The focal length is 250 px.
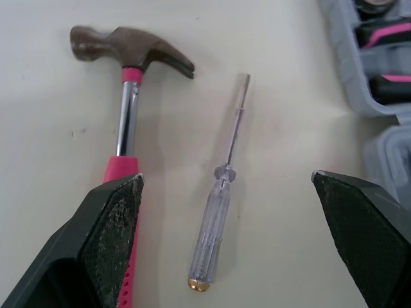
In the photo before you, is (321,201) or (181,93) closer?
(321,201)

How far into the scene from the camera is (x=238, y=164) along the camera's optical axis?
14.4cm

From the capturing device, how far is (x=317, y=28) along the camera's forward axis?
0.160 m

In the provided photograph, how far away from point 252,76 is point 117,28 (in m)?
0.082

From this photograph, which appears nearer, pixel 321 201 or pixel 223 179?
pixel 321 201

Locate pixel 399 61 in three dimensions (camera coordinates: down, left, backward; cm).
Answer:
(-6.0, -11.9, -15.7)

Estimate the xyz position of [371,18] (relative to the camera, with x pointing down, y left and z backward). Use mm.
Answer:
(-89, -104, -160)

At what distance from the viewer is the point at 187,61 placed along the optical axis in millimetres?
143

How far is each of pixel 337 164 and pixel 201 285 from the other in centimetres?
10.3

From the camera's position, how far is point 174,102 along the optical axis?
147 millimetres

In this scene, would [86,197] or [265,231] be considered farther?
[265,231]

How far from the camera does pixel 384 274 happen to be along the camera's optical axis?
6.3cm

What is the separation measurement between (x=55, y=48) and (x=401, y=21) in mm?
208

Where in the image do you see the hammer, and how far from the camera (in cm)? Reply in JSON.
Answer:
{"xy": [128, 95], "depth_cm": 13.6}

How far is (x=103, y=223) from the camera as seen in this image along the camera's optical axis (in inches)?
2.55

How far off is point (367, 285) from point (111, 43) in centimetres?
15.1

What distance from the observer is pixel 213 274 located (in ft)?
0.439

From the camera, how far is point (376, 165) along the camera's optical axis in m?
0.142
